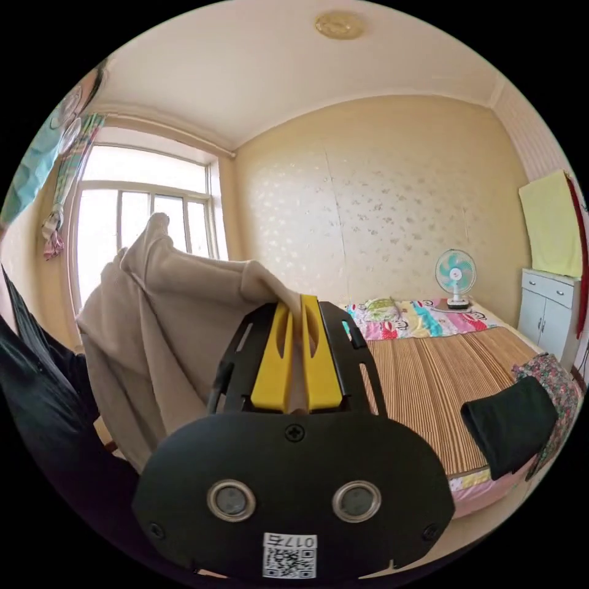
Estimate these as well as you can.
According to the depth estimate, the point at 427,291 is 4.8 ft from the camera.
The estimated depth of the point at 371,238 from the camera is 5.3 ft.
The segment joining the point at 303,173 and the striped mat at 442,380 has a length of 7.6 ft.
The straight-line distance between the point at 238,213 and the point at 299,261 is 4.0 ft.
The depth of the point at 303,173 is 5.8 ft.
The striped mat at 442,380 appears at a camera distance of 1.8 ft.
